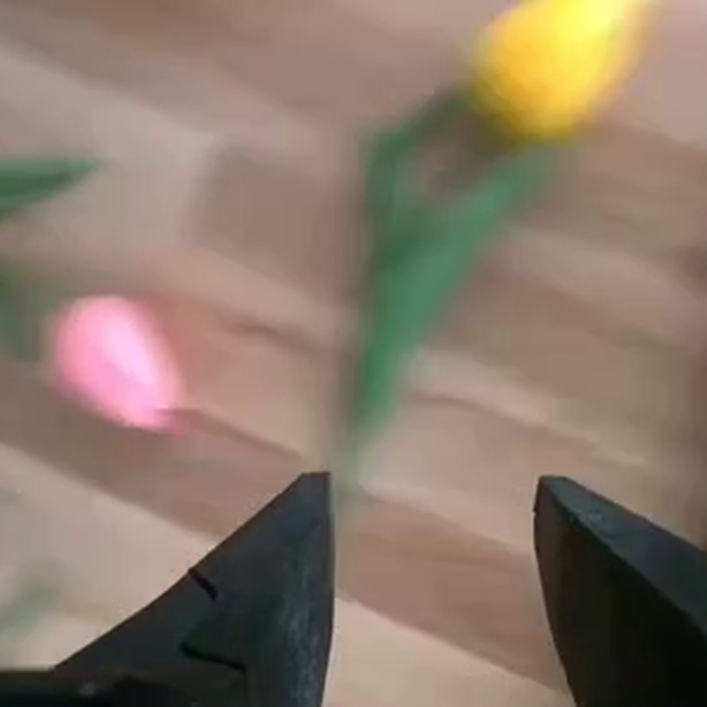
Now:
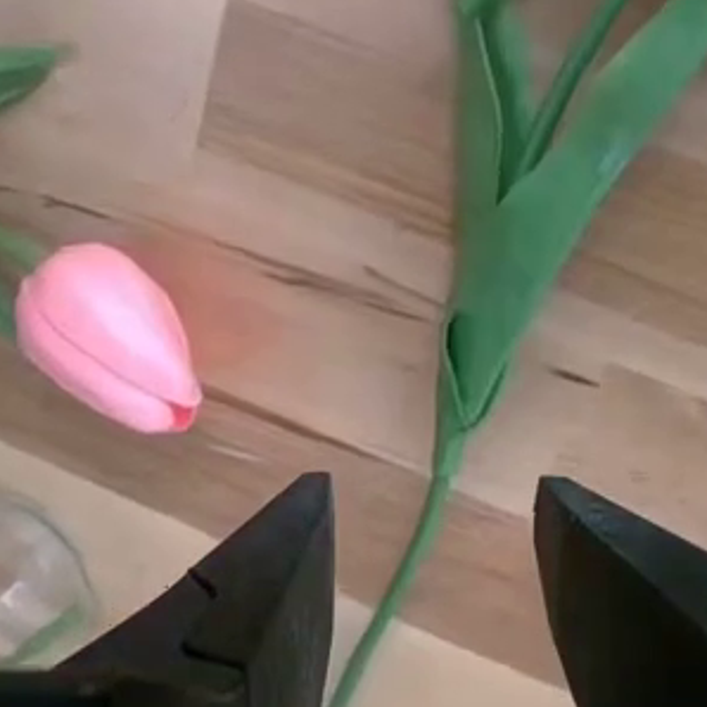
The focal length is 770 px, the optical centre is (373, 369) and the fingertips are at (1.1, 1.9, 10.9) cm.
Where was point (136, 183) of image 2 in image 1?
[138, 257]
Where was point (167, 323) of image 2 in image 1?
[159, 352]
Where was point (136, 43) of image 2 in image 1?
[147, 164]
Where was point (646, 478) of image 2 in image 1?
[475, 470]
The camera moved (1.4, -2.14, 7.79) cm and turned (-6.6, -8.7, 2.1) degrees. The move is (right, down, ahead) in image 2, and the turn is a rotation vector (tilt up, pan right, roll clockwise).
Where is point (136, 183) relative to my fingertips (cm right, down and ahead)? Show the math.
Match in image 1: (138, 257)
Lens distortion: small
Without the rotation = (138, 257) rotated by (6.6, 8.7, -2.1) degrees = (252, 176)
Parallax in x = 252 - 136 = 116 px
Pixels from centre = 252 - 373 = -121 px
Depth = (focal length × move right - pixels from centre × move ahead) / parallax = (770 × 1.4 - (-121) × 7.79) / 116 = (1078 - (-942.59)) / 116 = 2020.59 / 116 = 17.4 cm
Right of the camera = (x - centre x) × depth / focal length = (136 - 373) × 17.4 / 770 = -5.4 cm
Down from the camera = (y - centre y) × depth / focal length = (183 - 369) × 17.4 / 770 = -4.2 cm
From the fingertips = (right, down, depth) - fingertips = (-5.4, -4.2, 17.4) - (1.1, 1.9, 10.9) = (-6.5, -6.1, 6.5) cm
If I closed now, would that point be between the fingertips? no
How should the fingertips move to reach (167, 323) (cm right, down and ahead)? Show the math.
Match in image 1: (159, 352)
Lens distortion: small
Without the rotation = (159, 352) rotated by (6.6, 8.7, -2.1) degrees = (277, 270)
Parallax in x = 277 - 167 = 110 px
Pixels from centre = 277 - 373 = -96 px
Depth = (focal length × move right - pixels from centre × move ahead) / parallax = (770 × 1.4 - (-96) × 7.79) / 110 = (1078 - (-747.84)) / 110 = 1825.84 / 110 = 16.6 cm
Right of the camera = (x - centre x) × depth / focal length = (167 - 373) × 16.6 / 770 = -4.4 cm
Down from the camera = (y - centre y) × depth / focal length = (323 - 369) × 16.6 / 770 = -1.0 cm
From the fingertips = (right, down, depth) - fingertips = (-4.4, -1.0, 16.6) - (1.1, 1.9, 10.9) = (-5.5, -2.9, 5.7) cm
If I closed now, would that point be between the fingertips? no
